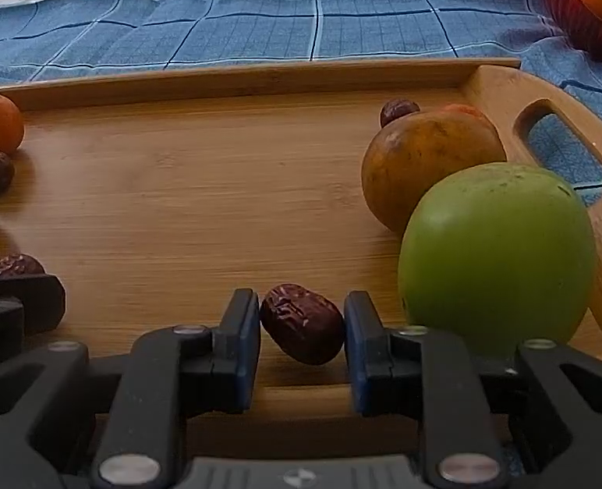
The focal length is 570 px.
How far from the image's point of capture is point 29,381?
0.264 ft

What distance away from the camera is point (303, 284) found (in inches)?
8.17

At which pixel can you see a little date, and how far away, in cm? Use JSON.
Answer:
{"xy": [0, 171], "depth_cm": 26.3}

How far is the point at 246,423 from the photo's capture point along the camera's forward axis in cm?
14.1

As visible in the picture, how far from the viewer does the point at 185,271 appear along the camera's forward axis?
0.22 meters

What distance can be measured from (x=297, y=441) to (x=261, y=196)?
132mm

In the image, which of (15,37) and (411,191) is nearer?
(411,191)

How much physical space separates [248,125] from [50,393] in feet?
0.83

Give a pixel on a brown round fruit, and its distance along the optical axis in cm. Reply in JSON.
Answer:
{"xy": [426, 164], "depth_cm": 18.8}

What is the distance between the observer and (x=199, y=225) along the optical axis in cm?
23.9

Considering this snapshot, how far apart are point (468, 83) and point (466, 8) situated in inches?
8.42

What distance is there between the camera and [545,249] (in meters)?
0.14

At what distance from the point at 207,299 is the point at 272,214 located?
56mm

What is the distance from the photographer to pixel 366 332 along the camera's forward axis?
11.4 cm

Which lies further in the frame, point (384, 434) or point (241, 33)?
point (241, 33)

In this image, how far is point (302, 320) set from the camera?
14.3 cm

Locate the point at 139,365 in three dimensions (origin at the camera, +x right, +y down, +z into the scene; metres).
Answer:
(-0.024, 0.019, 0.085)

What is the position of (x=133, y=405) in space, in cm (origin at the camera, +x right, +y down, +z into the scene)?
(-2.2, 2.2, 7.4)

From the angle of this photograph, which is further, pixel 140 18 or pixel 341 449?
pixel 140 18
